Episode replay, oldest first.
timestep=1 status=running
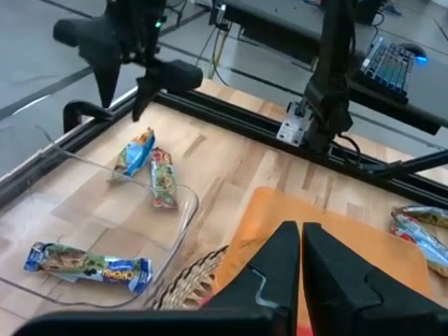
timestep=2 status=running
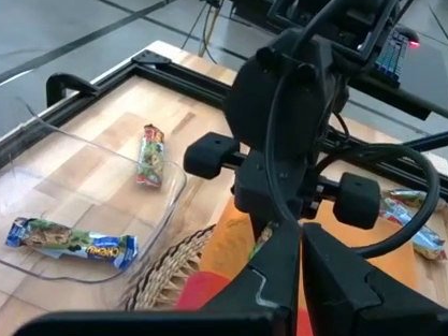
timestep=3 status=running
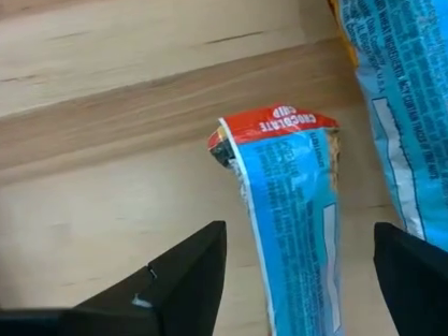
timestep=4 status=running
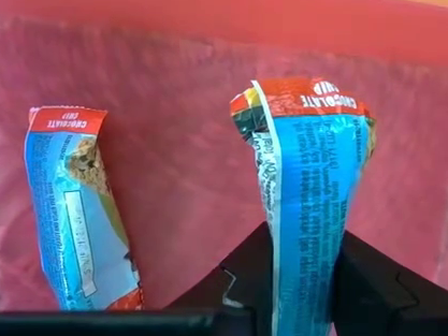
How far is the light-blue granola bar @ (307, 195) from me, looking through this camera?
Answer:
Roughly 0.074 meters.
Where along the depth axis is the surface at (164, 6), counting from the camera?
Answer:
Maybe 0.157 meters.
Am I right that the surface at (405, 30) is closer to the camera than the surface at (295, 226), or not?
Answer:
no
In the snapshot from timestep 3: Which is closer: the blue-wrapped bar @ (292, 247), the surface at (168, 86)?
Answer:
The blue-wrapped bar @ (292, 247) is in front.
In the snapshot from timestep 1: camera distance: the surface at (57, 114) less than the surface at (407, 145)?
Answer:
yes
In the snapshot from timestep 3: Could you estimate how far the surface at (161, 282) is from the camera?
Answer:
0.069 meters, roughly.
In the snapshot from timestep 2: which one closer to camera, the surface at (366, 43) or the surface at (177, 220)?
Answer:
The surface at (366, 43) is nearer the lens.
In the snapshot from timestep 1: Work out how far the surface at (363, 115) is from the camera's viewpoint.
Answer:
2.634 meters, roughly.
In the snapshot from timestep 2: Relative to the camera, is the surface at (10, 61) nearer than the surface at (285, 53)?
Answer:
no
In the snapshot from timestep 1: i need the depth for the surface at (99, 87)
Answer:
Depth: 0.492 meters.
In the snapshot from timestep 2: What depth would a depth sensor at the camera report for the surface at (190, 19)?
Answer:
The camera is 3.233 meters from the surface at (190, 19).
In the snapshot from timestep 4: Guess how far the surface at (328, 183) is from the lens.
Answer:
It's roughly 0.074 meters from the lens.
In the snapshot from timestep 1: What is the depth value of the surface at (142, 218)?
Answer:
Roughly 0.503 meters.
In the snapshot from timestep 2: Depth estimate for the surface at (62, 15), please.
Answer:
2.723 meters.
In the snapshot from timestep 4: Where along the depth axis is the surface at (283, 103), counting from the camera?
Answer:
Roughly 0.076 meters from the viewpoint.
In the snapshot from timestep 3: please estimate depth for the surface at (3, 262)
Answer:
0.154 meters, roughly.
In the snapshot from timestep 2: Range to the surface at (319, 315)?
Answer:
I'd say 0.078 meters.
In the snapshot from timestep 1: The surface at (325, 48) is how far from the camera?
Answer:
0.574 meters, roughly.
